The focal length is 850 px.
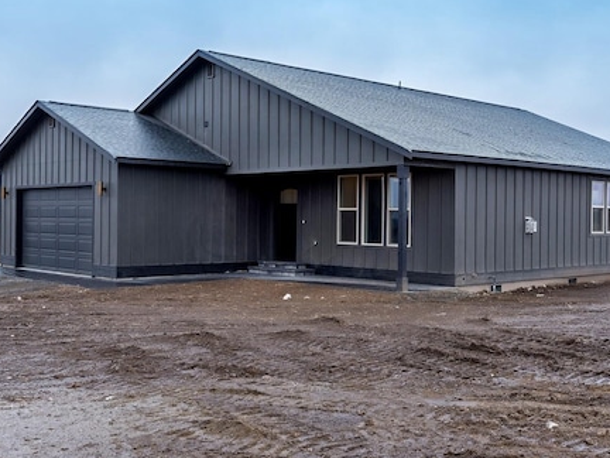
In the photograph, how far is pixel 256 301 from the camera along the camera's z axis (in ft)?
48.3

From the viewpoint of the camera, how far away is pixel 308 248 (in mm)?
19591

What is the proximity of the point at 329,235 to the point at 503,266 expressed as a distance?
3.98 meters

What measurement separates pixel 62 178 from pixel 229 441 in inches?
596

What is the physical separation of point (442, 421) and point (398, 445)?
73cm

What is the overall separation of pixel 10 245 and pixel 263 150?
7.74m

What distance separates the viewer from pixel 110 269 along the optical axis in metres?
18.2

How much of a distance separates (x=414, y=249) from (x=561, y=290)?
337 cm

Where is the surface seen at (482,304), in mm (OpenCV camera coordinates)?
(3019, 1287, 14387)

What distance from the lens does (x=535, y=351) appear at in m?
9.25

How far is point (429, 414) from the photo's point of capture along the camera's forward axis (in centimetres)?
650

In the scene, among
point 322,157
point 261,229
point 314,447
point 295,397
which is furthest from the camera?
point 261,229

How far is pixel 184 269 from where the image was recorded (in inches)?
760

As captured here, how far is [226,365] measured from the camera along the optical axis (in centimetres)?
861

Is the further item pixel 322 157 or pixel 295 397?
pixel 322 157

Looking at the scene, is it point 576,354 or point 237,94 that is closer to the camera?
point 576,354

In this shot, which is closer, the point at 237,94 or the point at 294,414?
the point at 294,414

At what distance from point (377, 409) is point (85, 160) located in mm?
13705

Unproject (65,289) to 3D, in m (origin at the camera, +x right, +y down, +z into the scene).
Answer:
(-4.70, 1.18, 16.84)

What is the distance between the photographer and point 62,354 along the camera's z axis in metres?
9.45

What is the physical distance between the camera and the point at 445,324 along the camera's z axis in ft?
38.1

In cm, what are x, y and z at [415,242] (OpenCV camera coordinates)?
(225, 27, 1714)

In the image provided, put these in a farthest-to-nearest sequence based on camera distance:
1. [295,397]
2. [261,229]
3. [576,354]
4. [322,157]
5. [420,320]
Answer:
[261,229] → [322,157] → [420,320] → [576,354] → [295,397]
